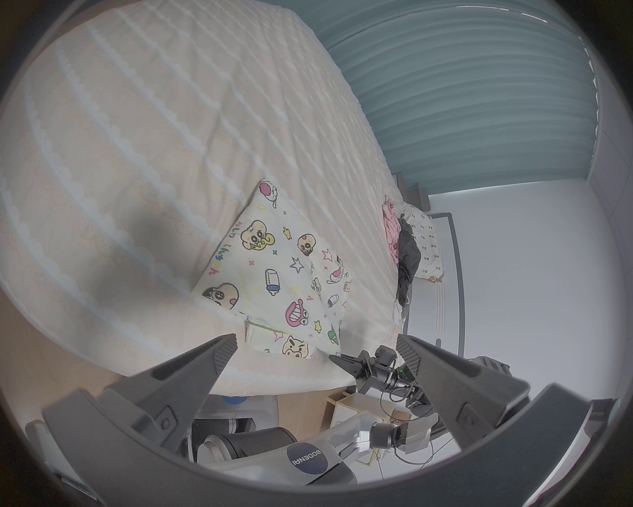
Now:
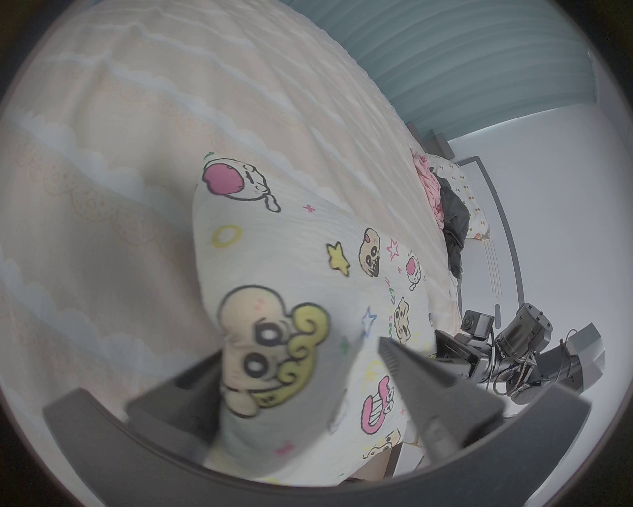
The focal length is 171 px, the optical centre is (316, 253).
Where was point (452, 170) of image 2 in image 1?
[422, 220]
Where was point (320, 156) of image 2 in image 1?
[302, 194]
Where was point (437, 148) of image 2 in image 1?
[416, 199]
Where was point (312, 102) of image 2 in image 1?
[308, 161]
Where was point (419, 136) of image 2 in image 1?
[405, 186]
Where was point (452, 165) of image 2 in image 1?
[424, 216]
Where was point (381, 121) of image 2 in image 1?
[360, 172]
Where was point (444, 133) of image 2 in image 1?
[427, 188]
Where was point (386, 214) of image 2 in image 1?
[334, 232]
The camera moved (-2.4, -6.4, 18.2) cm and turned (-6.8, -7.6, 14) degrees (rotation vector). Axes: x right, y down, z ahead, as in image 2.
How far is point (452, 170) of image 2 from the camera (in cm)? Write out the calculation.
In image 1: (422, 220)
Lens distortion: too large to triangulate
Depth by eye ≈ 99.0 cm
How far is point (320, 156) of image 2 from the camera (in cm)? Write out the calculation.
In image 1: (302, 194)
Lens distortion: too large to triangulate
Depth by eye ≈ 16.7 cm
